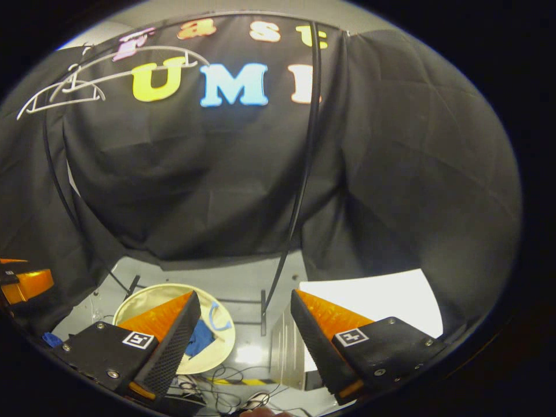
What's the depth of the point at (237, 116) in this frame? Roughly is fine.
The point at (237, 116) sits about 0.78 m away.
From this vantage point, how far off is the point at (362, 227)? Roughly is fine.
0.88 m or so.
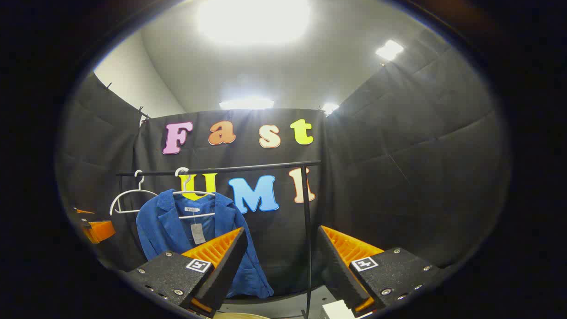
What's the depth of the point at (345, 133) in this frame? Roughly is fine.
The point at (345, 133) sits about 1.03 m away.
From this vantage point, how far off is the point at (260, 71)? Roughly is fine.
2.01 m or so.
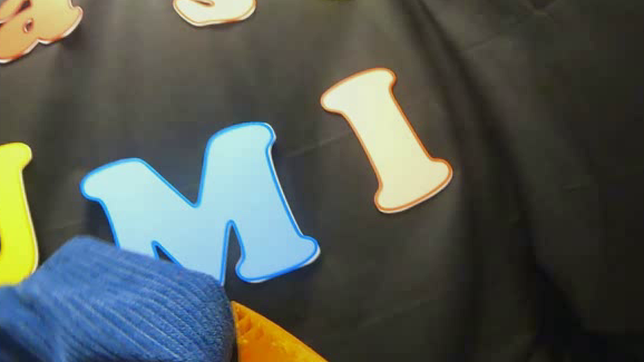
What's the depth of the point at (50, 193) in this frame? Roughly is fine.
The point at (50, 193) sits about 0.45 m away.
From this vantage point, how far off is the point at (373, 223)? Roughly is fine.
0.59 m or so.
